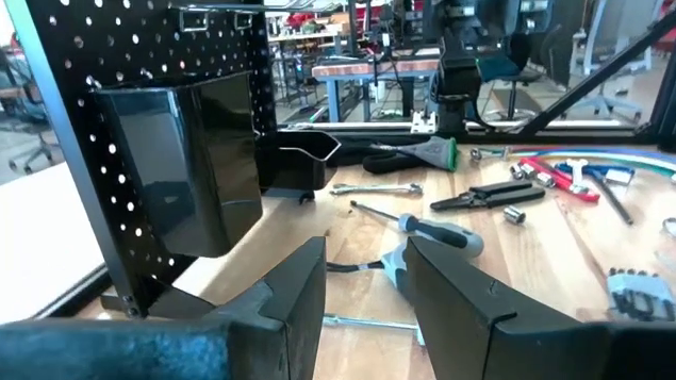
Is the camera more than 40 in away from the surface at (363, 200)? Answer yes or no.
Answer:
no
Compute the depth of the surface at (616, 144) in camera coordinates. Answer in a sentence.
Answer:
The estimated depth of the surface at (616, 144) from the camera is 24.7 in.
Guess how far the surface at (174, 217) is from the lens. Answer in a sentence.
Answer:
The depth at the surface at (174, 217) is 10.5 in.
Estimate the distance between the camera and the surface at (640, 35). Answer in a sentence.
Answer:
The distance from the camera to the surface at (640, 35) is 23.0 in.
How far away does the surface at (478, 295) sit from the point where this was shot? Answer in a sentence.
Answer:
The surface at (478, 295) has a depth from the camera of 2.7 in.
